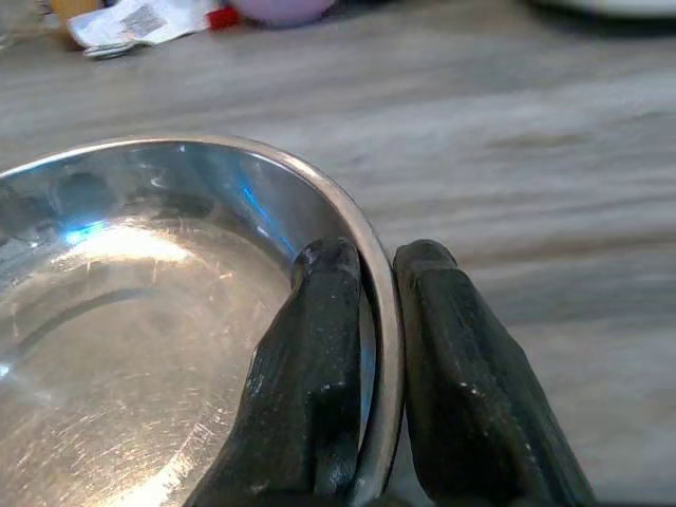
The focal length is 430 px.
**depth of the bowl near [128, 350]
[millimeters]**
Close to 134 millimeters.

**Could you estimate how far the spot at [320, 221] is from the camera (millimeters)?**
131 millimeters.

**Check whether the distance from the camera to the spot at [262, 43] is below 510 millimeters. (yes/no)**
Yes

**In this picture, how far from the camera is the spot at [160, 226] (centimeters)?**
Close to 16 centimeters.

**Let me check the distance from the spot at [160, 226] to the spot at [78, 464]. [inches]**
Around 3 inches.

